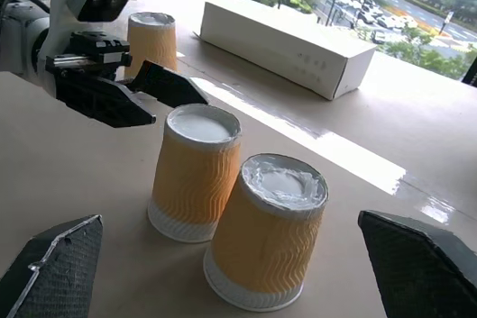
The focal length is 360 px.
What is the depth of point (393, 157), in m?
0.398
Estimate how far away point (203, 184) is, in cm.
25.5
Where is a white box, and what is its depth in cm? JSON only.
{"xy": [289, 49], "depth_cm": 51.3}
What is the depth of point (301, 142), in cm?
40.4
